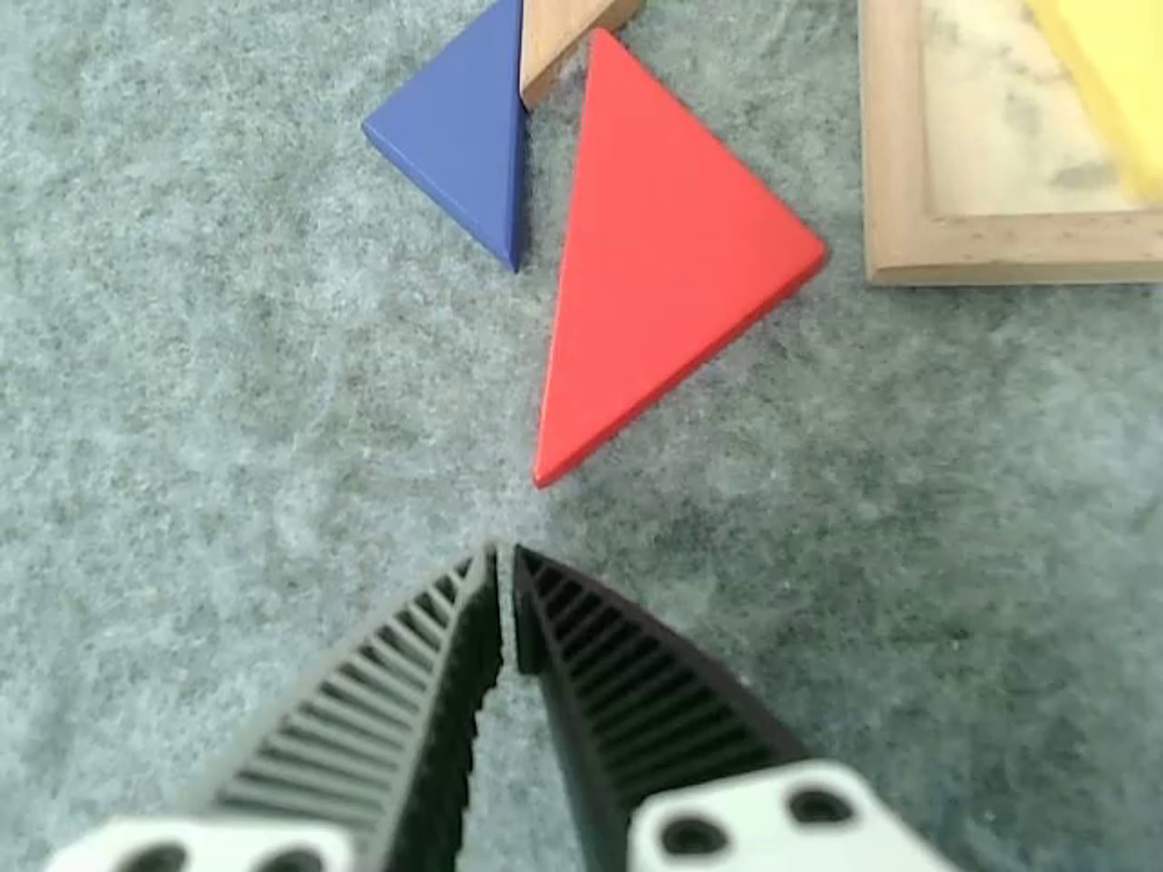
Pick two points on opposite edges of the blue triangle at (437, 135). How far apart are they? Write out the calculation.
Real size ≈ 3.3 cm
Endpoints: (367, 135), (522, 135)
Size in pixels = 522 - 367 = 155 px
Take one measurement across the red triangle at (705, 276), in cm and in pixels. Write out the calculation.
Real size ≈ 4.3 cm
Endpoints: (564, 257), (794, 288)
Size in pixels = √((794 - 564)² + (288 - 257)²) = 232 px
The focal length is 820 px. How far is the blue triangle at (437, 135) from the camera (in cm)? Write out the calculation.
Depth = focal length · real size / size in pixels = 820 · 3.3 / 155 = 17.5 cm
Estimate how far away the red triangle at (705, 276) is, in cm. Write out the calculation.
Depth = focal length · real size / size in pixels = 820 · 4.3 / 232 = 15.2 cm
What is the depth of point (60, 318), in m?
0.183
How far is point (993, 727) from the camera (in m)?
0.135
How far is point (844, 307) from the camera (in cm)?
15.5
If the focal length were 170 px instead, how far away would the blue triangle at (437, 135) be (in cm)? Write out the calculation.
Depth = focal length · real size / size in pixels = 170 · 3.3 / 155 = 3.6 cm
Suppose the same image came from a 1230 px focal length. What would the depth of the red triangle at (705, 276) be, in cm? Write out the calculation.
Depth = focal length · real size / size in pixels = 1230 · 4.3 / 232 = 22.8 cm
